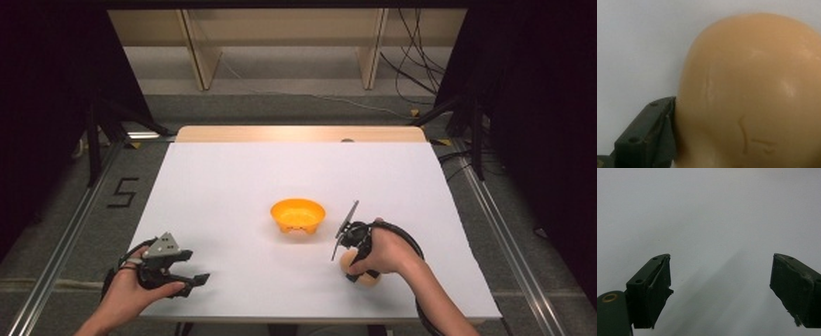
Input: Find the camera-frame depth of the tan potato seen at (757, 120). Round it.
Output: 0.07 metres
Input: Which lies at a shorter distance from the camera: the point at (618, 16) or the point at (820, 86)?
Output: the point at (820, 86)
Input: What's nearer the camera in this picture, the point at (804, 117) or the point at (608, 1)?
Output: the point at (804, 117)
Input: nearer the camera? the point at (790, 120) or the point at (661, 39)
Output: the point at (790, 120)
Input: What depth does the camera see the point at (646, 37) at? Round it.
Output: 0.12 metres
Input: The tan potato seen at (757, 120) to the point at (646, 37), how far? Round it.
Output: 0.07 metres
